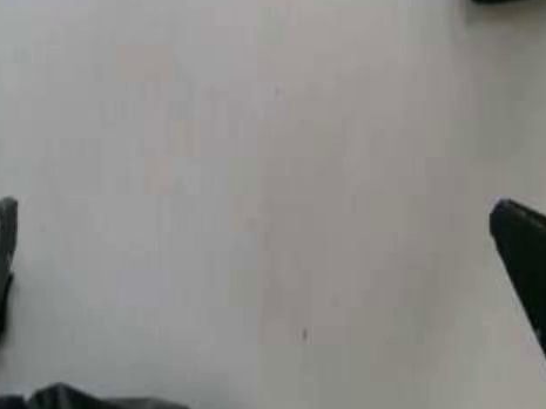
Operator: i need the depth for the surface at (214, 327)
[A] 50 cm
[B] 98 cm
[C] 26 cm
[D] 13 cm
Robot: [A]
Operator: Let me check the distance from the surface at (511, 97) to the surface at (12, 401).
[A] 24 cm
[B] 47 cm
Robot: [B]
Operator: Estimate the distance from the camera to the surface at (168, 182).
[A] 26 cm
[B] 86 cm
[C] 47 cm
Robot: [C]
